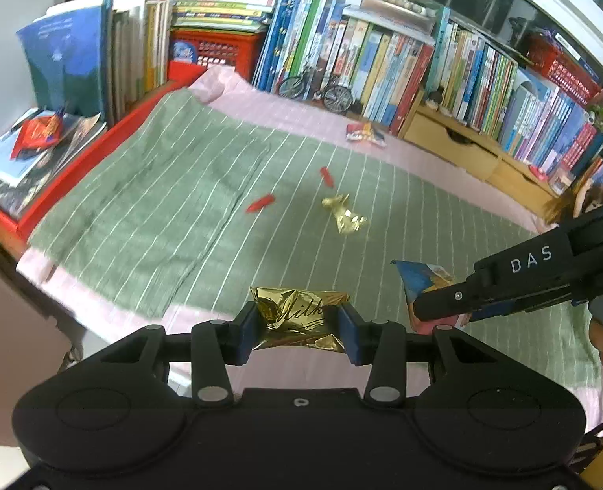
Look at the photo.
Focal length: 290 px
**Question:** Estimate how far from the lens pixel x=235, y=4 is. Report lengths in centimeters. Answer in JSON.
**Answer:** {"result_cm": 45.6}

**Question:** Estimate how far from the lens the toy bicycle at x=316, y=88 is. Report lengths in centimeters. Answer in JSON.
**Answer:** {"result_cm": 60.6}

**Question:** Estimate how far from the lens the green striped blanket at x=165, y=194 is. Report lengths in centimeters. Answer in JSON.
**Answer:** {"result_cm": 37.2}

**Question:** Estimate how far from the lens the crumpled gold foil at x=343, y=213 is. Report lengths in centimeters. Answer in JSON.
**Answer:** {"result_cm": 39.5}

